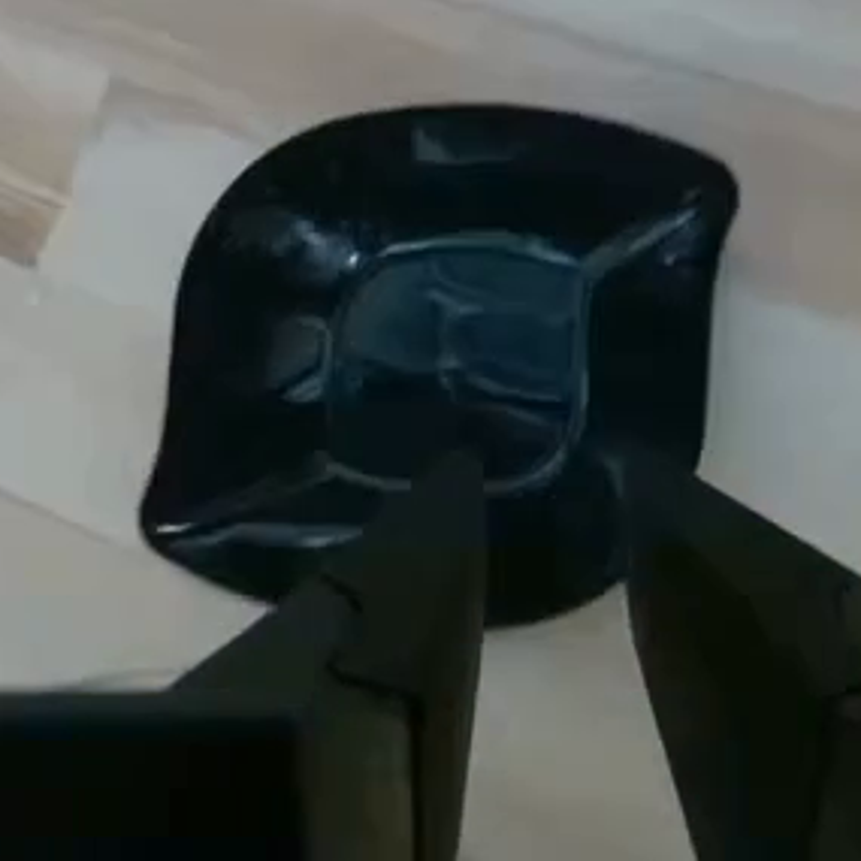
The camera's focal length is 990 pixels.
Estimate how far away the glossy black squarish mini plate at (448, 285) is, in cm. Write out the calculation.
Real size ≈ 8.8 cm
Opposite edges: (176, 323), (706, 397)
Size in the image = sqrt((706 - 176)^2 + (397 - 323)^2) = 535 px
Depth = focal length * real size / size in the image = 990 * 8.8 / 535 = 16.3 cm
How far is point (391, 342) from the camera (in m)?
0.157
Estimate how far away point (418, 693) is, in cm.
6.0
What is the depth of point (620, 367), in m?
0.152
